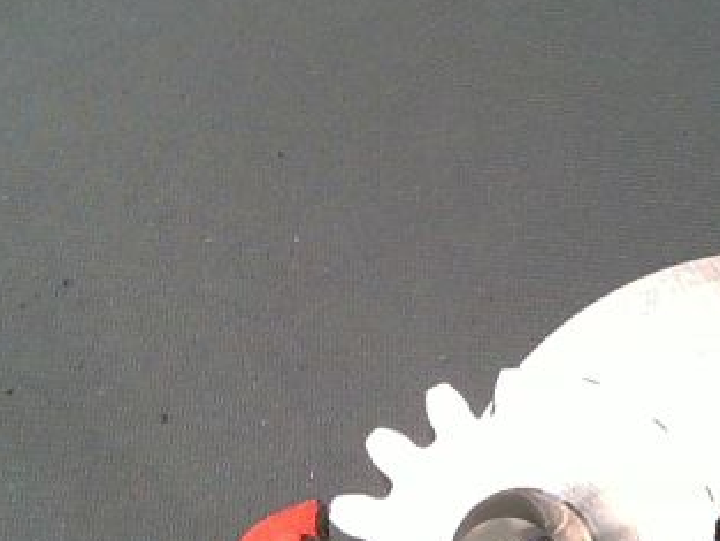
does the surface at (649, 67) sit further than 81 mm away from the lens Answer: Yes
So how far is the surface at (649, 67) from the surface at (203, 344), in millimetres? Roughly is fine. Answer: 106 mm
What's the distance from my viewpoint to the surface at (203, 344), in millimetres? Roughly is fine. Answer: 160 mm
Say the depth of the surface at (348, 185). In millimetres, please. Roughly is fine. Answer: 172 mm
